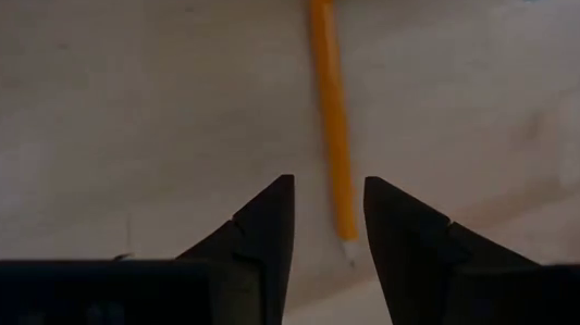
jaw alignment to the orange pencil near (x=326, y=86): left: 0.0 in, up: 1.1 in
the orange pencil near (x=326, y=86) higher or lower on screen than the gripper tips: higher
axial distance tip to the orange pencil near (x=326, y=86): 0.9 in
